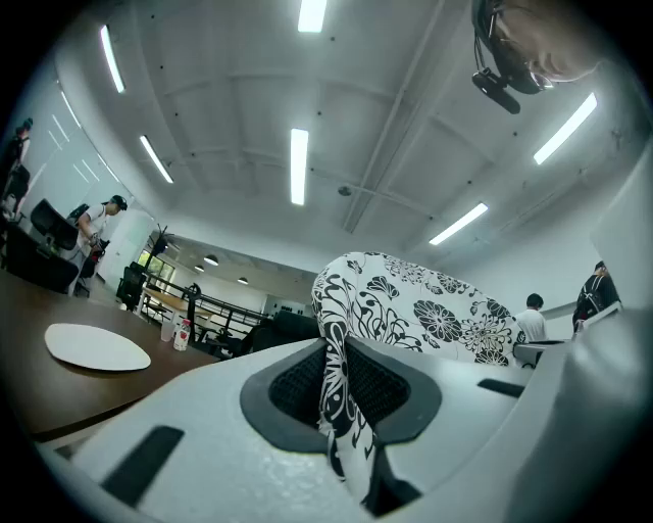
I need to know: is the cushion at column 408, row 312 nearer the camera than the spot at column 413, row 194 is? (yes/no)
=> yes
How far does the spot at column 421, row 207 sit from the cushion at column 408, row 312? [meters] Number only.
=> 2.954
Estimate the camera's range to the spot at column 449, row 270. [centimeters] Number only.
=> 333.3
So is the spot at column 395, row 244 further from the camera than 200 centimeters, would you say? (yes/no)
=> yes
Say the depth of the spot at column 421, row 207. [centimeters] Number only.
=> 245.1
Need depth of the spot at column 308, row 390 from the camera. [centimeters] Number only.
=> 8.0
